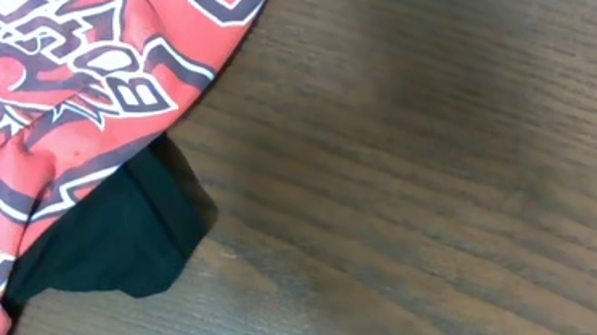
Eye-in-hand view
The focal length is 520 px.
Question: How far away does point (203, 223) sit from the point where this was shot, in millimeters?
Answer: 220 millimeters

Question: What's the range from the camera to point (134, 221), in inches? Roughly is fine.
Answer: 8 inches

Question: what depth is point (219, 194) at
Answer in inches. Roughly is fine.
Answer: 9 inches

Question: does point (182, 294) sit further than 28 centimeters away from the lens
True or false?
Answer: false

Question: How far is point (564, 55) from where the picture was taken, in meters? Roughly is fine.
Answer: 0.24 meters

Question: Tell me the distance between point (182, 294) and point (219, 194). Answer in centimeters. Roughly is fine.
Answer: 4 centimeters

